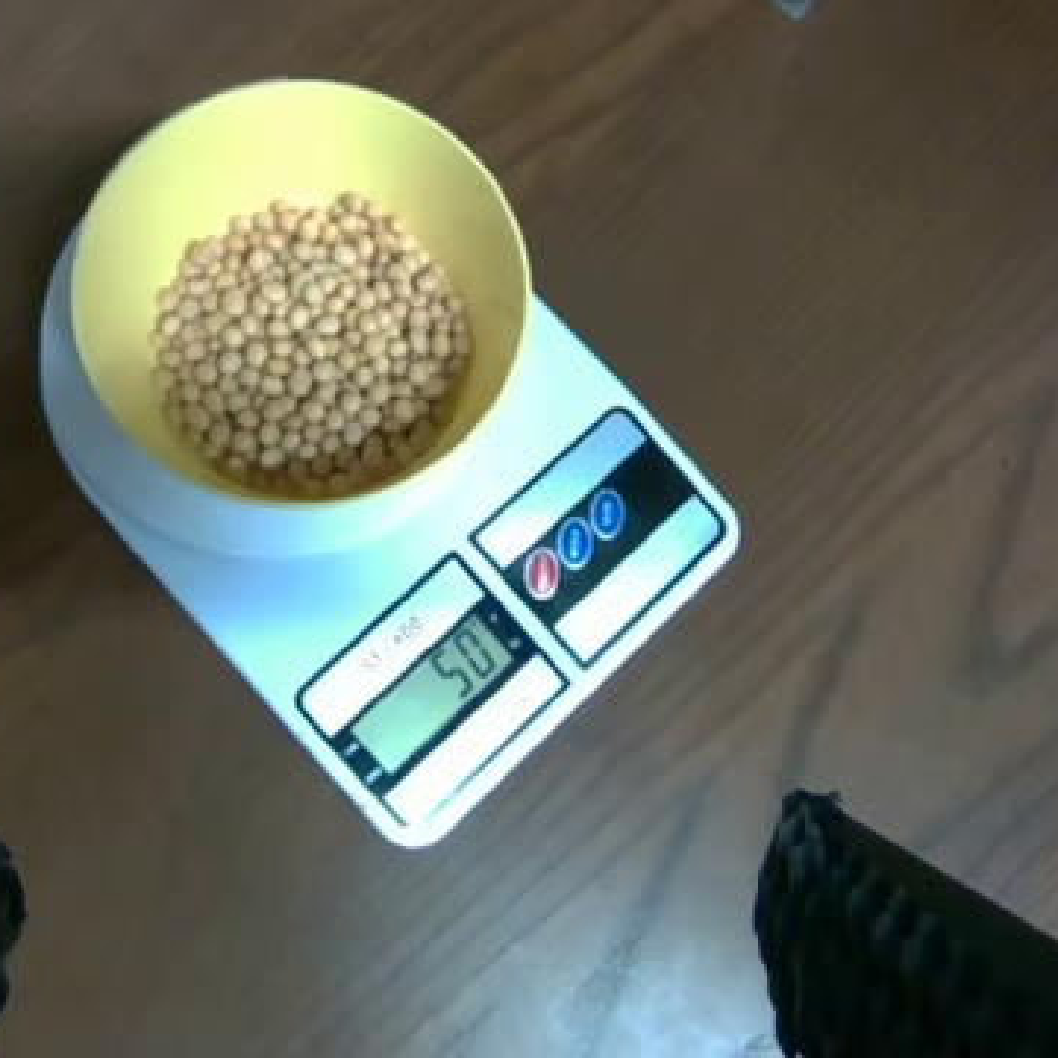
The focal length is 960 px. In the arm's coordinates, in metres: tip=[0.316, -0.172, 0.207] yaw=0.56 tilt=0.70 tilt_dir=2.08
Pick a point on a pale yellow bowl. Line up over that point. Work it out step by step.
Pale yellow bowl: pixel (301, 142)
Spot straight below the gripper: (356, 799)
Offset right in the picture ≈ -0.020 m
Offset up in the picture ≈ 0.184 m
Picture right, in the arm's axes = (cos(yaw), sin(yaw)) = (cos(0.56), sin(0.56)) = (0.847, 0.531)
Picture up, in the arm's axes = (-sin(yaw), cos(yaw)) = (-0.531, 0.847)
Move = offset right × picture right + offset up × picture up = -0.020 × (0.847, 0.531) + 0.184 × (-0.531, 0.847) = (-0.115, 0.145) m
New position = tip + move = (0.316, -0.172) + (-0.115, 0.145) = (0.201, -0.027) m
Length of the move = √((-0.115)² + 0.145²) = 0.185 m
Lined up to begin with (within 0.02 m)? 0.185 ≥ 0.02, so no
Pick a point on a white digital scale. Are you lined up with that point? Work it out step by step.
White digital scale: pixel (424, 627)
Spot straight below the gripper: (356, 799)
Offset right in the picture ≈ 0.019 m
Offset up in the picture ≈ 0.052 m
Picture right, in the arm's axes = (cos(yaw), sin(yaw)) = (cos(0.56), sin(0.56)) = (0.847, 0.531)
Picture up, in the arm's axes = (-sin(yaw), cos(yaw)) = (-0.531, 0.847)
Move = offset right × picture right + offset up × picture up = 0.019 × (0.847, 0.531) + 0.052 × (-0.531, 0.847) = (-0.012, 0.054) m
New position = tip + move = (0.316, -0.172) + (-0.012, 0.054) = (0.304, -0.118) m
Length of the move = √((-0.012)² + 0.054²) = 0.055 m
Lined up (within 0.02 m)? 0.055 ≥ 0.02, so no
